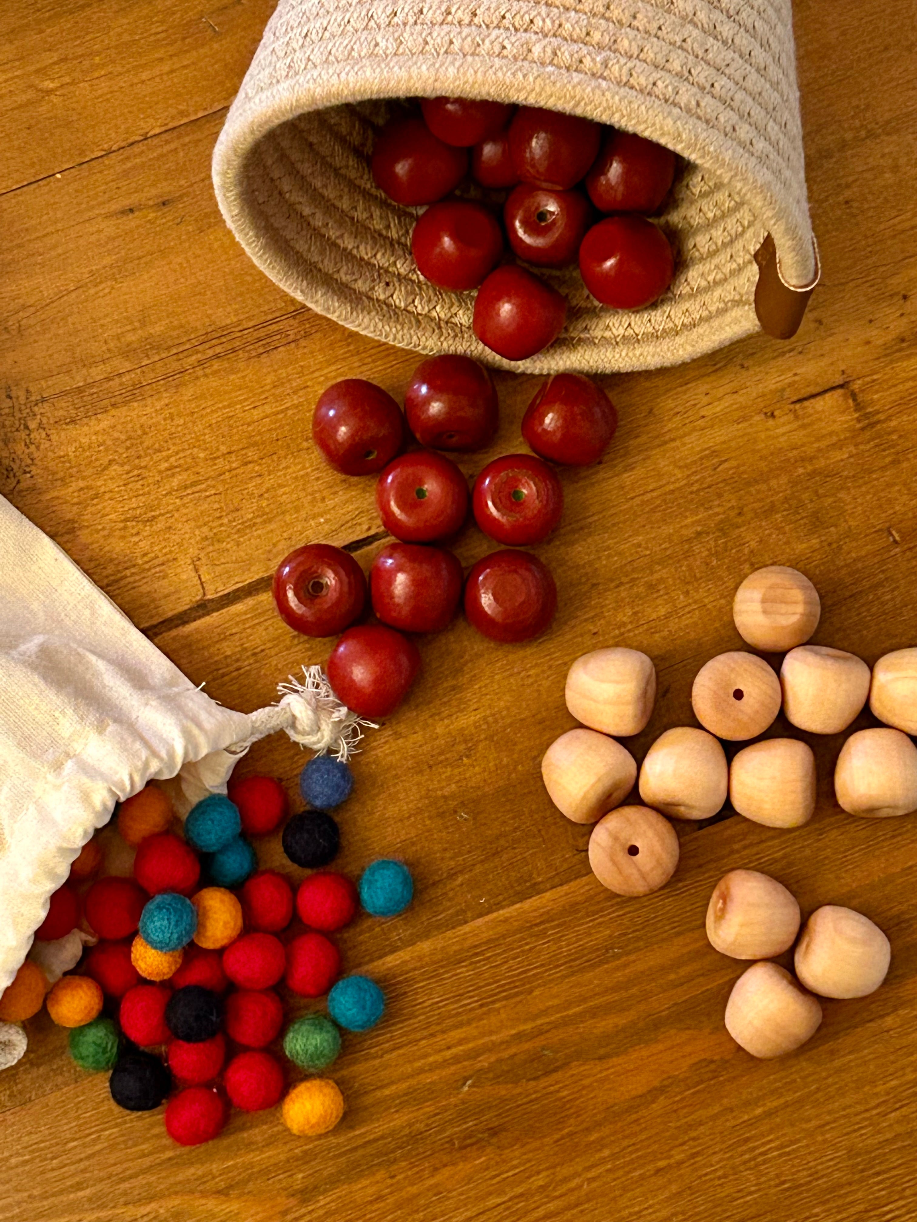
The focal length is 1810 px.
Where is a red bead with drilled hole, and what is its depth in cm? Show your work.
Position in the image: (570, 421)
Opposite edges: (526, 439), (613, 403)
Size in the image = sqrt((613 - 526)^2 + (439 - 403)^2) = 94 px
Real size: about 2.2 cm
Depth = focal length * real size / size in the image = 1810 * 2.2 / 94 = 42.4 cm
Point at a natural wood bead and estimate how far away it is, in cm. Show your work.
Position in the image: (770, 1012)
Opposite edges: (739, 978), (801, 1044)
Size in the image = sqrt((801 - 739)^2 + (1044 - 978)^2) = 91 px
Real size: about 2.1 cm
Depth = focal length * real size / size in the image = 1810 * 2.1 / 91 = 41.8 cm
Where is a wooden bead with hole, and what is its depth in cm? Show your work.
Position in the image: (587, 774)
Opposite edges: (542, 766), (633, 781)
Size in the image = sqrt((633 - 542)^2 + (781 - 766)^2) = 92 px
Real size: about 2.2 cm
Depth = focal length * real size / size in the image = 1810 * 2.2 / 92 = 43.3 cm
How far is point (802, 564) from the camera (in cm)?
44.2
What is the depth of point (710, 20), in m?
0.37
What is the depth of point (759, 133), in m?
0.37
